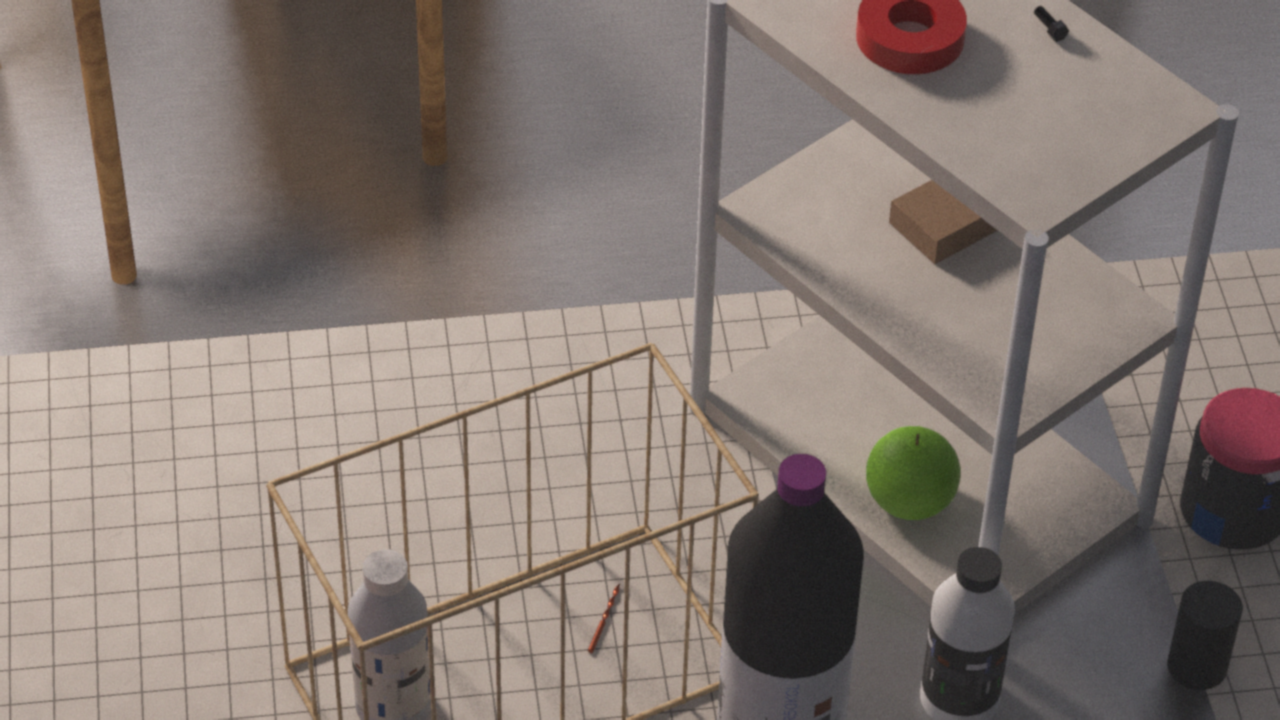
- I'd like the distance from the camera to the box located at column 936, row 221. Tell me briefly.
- Its depth is about 2.29 metres.
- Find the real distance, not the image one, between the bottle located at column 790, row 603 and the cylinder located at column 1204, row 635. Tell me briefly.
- Best guess: 0.36 metres.
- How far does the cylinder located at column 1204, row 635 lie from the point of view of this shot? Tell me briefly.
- Maybe 2.27 metres.
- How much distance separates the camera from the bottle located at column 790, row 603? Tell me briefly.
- It's roughly 2.07 metres from the lens.
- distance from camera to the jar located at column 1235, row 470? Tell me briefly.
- It's roughly 2.35 metres from the lens.
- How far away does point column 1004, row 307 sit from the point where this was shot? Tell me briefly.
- I'd say 2.27 metres.
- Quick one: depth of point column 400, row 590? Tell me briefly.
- Estimated at 2.19 metres.
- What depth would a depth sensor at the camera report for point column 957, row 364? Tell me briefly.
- 2.23 metres from the camera.
